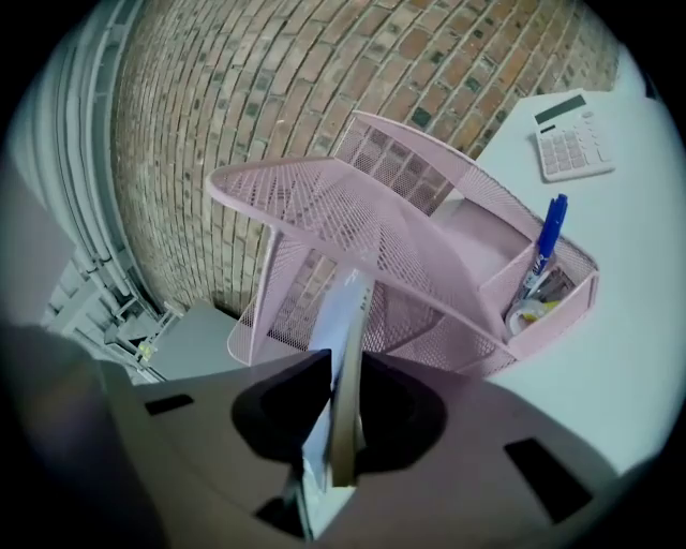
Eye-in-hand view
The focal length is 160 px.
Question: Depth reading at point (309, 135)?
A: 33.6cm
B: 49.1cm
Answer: A

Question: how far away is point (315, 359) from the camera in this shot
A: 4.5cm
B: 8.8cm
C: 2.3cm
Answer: B

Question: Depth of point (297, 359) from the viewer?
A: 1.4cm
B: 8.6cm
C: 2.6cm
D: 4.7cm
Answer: B

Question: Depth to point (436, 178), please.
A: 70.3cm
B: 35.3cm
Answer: B

